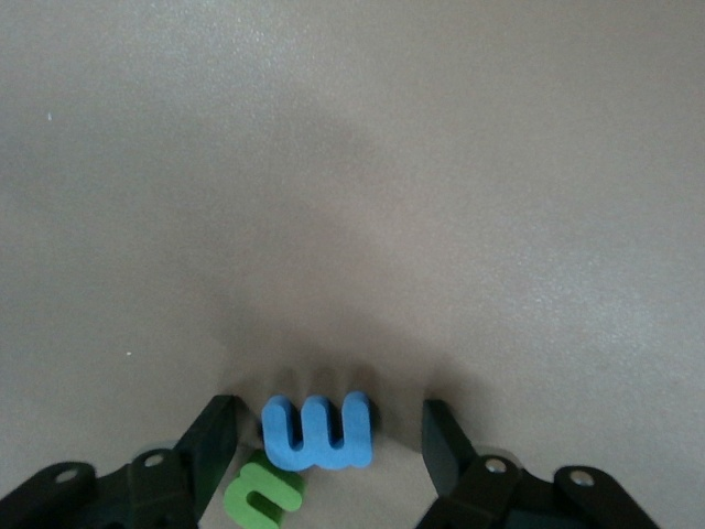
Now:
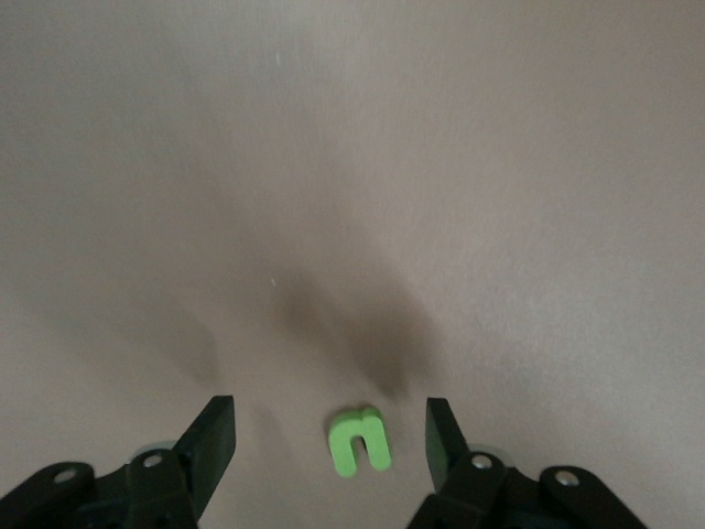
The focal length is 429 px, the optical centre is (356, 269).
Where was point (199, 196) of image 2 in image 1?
[23, 289]
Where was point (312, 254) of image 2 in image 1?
[156, 312]
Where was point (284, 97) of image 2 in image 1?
[70, 157]
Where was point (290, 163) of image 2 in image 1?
[100, 224]
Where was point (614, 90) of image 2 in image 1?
[417, 21]
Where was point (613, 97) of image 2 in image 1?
[418, 28]
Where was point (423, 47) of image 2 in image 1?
[192, 52]
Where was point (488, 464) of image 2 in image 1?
on the gripper
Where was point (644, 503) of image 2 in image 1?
[639, 481]
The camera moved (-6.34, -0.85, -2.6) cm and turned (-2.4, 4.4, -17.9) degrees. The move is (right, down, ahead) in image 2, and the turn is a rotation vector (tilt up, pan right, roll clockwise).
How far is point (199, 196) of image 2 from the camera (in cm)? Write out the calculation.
Match in image 1: (23, 289)
Lens distortion: small
Corrected for the turn = (23, 289) rotated by (2.4, -4.4, 17.9) degrees = (-21, 156)
Parallax in x = -21 - 199 = -220 px
Pixels from centre = -21 - 356 = -377 px
Depth = (focal length × move right - pixels from centre × move ahead) / parallax = (429 × (-6.34) - (-377) × (-2.6)) / (-220) = (-2719.86 - 980.2) / (-220) = -3700.06 / (-220) = 16.8 cm
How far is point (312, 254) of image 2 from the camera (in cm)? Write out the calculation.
Match in image 1: (156, 312)
Lens distortion: small
Corrected for the turn = (156, 312) rotated by (2.4, -4.4, 17.9) degrees = (114, 224)
Parallax in x = 114 - 312 = -198 px
Pixels from centre = 114 - 356 = -242 px
Depth = (focal length × move right - pixels from centre × move ahead) / parallax = (429 × (-6.34) - (-242) × (-2.6)) / (-198) = (-2719.86 - 629.2) / (-198) = -3349.06 / (-198) = 16.9 cm
